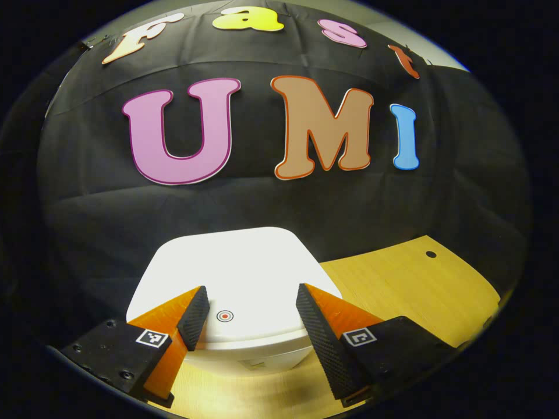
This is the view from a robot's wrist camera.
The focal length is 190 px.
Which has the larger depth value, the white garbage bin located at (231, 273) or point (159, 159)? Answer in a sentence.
Comparing the white garbage bin located at (231, 273) with point (159, 159), the object at greater depth is point (159, 159).
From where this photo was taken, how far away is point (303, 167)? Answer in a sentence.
The camera is separated from point (303, 167) by 17.8 inches.
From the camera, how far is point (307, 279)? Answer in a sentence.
Along the camera's viewing axis, point (307, 279) is 7.0 inches out.
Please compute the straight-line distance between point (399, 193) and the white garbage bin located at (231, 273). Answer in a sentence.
The 3D distance between point (399, 193) and the white garbage bin located at (231, 273) comes to 26.1 inches.
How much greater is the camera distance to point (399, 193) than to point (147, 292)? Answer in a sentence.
With point (147, 292) set to zero depth, point (399, 193) sits at 17.9 inches.
